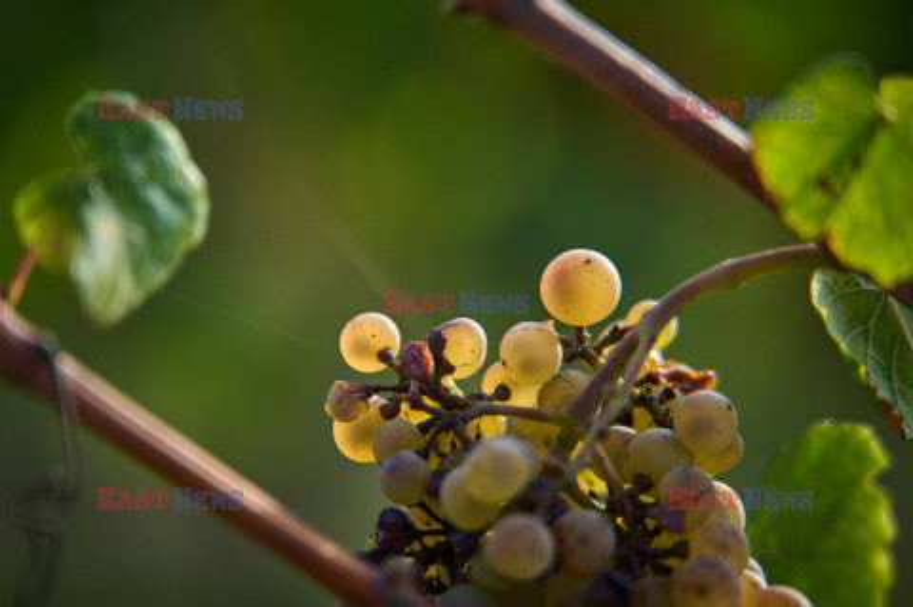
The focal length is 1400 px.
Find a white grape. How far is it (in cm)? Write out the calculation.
Pixel: (581, 288)
Opposite edges: (541, 292), (621, 284)
Span in pixels = √((621 - 541)² + (292 - 284)²) = 80 px
Real span ≈ 1.5 cm
Distance = focal length × real span / span in pixels = 1400 × 1.5 / 80 = 26.2 cm
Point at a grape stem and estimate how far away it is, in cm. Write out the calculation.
Pixel: (659, 320)
Opposite edges: (571, 419), (816, 244)
Span in pixels = √((816 - 571)² + (419 - 244)²) = 301 px
Real span ≈ 4.9 cm
Distance = focal length × real span / span in pixels = 1400 × 4.9 / 301 = 22.8 cm
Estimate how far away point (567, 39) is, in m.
0.231
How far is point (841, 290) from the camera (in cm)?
26.3
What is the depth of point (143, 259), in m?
0.207
